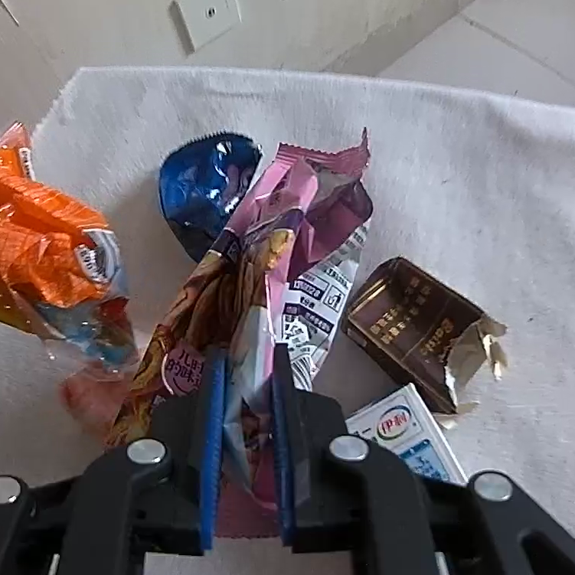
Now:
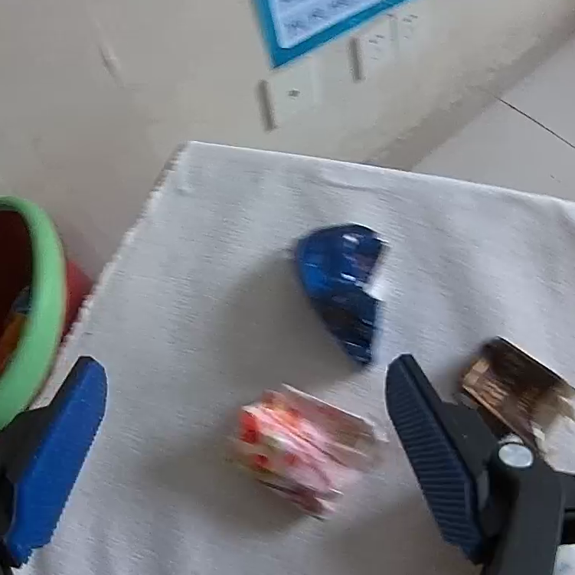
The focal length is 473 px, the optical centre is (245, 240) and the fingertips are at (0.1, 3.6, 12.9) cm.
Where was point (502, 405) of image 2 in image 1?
[401, 345]
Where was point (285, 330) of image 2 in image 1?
[155, 258]
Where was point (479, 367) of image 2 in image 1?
[373, 295]
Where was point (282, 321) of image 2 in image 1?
[152, 248]
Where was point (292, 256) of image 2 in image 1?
[159, 173]
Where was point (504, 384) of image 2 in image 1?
[406, 317]
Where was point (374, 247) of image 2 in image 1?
[251, 157]
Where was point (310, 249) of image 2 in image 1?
[183, 165]
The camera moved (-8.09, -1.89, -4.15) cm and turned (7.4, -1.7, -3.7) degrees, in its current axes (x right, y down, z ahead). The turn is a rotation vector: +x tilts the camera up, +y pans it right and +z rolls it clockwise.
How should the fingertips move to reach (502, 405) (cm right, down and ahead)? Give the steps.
Same point in image 1: (401, 345)
Lens distortion: too large to triangulate
Estimated depth ≈ 24.8 cm
Right of the camera ≈ 15.9 cm
Down from the camera ≈ 10.2 cm
From the fingertips = (right, down, depth) - fingertips = (15.9, 10.2, 24.8) - (0.1, 3.6, 12.9) = (15.8, 6.6, 11.9) cm
If I closed now, would that point be between the fingertips? no
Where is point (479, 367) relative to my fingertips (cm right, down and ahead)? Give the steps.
Same point in image 1: (373, 295)
Lens distortion: too large to triangulate
Estimated depth ≈ 27.0 cm
Right of the camera ≈ 15.1 cm
Down from the camera ≈ 8.2 cm
From the fingertips = (right, down, depth) - fingertips = (15.1, 8.2, 27.0) - (0.1, 3.6, 12.9) = (15.0, 4.6, 14.1) cm
If I closed now, would that point be between the fingertips? no
